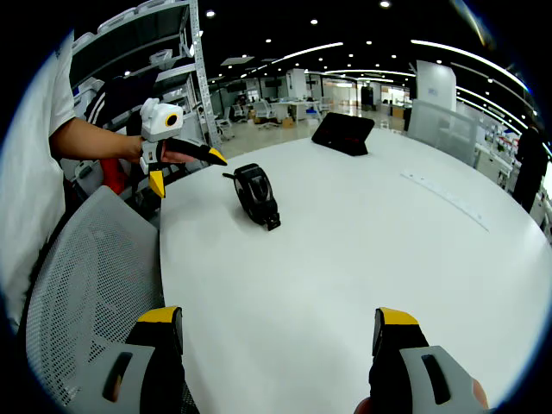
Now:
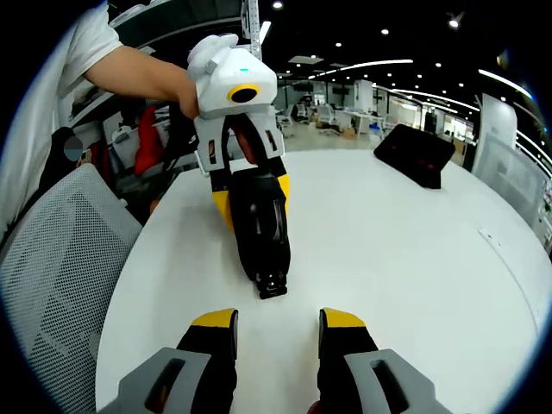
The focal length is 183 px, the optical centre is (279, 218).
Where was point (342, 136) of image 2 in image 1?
[282, 127]
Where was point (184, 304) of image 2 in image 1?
[226, 251]
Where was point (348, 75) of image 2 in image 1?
[280, 67]
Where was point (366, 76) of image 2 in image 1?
[297, 65]
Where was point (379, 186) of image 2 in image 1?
[319, 162]
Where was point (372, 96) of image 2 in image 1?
[305, 82]
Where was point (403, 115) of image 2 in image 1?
[338, 94]
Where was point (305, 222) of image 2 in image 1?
[277, 193]
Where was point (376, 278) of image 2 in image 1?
[326, 209]
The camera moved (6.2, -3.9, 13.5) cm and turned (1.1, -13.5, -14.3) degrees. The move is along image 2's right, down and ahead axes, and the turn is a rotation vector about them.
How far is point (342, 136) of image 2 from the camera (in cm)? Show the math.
Match in image 1: (282, 127)
Lens distortion: too large to triangulate
Depth by eye ≈ 366.2 cm
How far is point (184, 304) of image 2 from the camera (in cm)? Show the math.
Match in image 1: (226, 251)
Lens distortion: too large to triangulate
Depth by eye ≈ 14.0 cm
